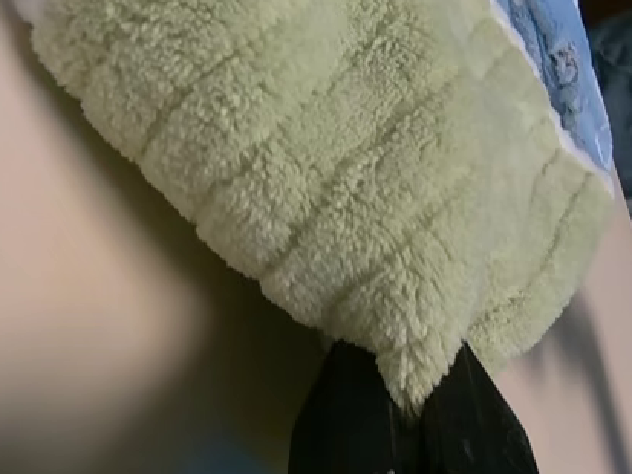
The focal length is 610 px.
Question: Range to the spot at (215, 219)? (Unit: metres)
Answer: About 0.090 metres.

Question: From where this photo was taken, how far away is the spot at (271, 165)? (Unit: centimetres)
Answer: About 8.8 centimetres.

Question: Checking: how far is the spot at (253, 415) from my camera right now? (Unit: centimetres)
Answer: About 11.6 centimetres.

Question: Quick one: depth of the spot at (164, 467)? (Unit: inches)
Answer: About 3.8 inches.

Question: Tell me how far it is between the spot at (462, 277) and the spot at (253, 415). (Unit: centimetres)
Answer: About 5.0 centimetres.

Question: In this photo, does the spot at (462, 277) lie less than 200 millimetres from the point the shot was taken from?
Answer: Yes.

